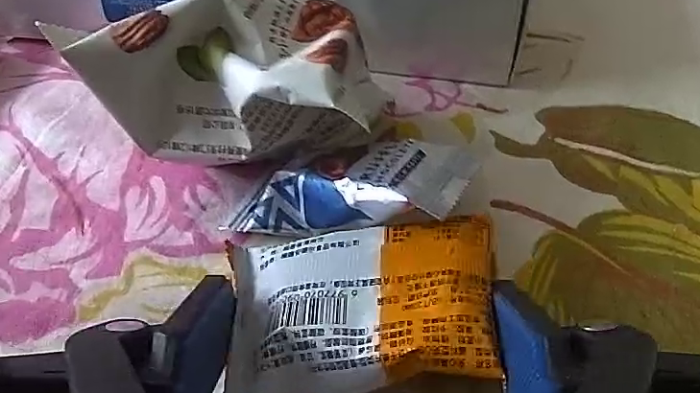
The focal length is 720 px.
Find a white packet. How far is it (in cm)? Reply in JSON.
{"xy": [225, 76], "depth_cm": 16.7}
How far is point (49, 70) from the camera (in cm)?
24.1
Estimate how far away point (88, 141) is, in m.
0.210
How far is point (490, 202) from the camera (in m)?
0.197
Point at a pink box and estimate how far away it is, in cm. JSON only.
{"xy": [438, 15], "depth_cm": 22.0}
